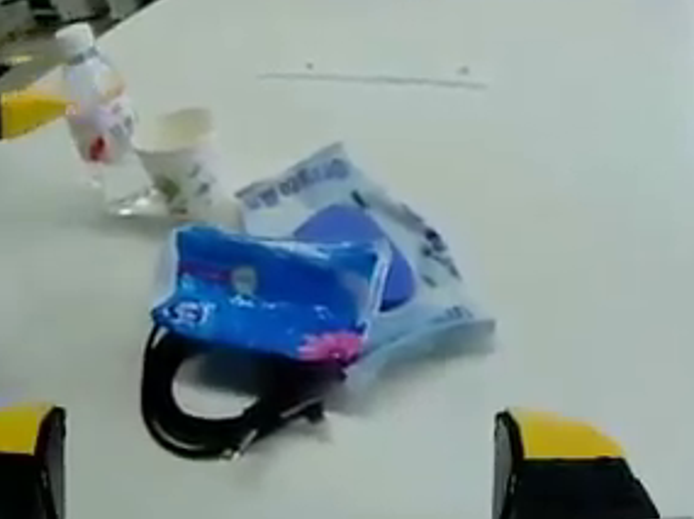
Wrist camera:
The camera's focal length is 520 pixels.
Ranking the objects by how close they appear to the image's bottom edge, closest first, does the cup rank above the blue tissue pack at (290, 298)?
No
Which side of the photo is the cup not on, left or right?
Right
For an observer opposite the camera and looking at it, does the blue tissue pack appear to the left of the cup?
Yes
